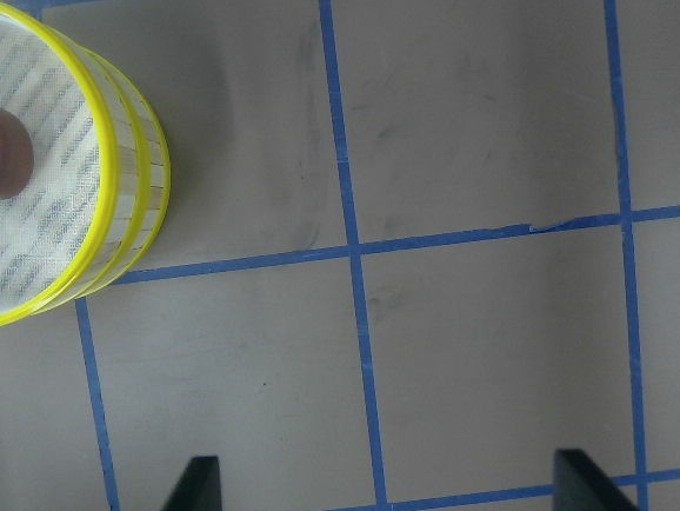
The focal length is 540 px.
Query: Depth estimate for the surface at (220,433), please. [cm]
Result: 49 centimeters.
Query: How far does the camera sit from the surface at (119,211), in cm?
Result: 36 centimeters.
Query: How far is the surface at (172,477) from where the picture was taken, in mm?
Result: 491 millimeters.
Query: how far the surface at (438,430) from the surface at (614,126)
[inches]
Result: 12 inches.
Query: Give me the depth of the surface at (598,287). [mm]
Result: 469 millimeters.
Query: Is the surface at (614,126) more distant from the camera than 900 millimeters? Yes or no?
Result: No.
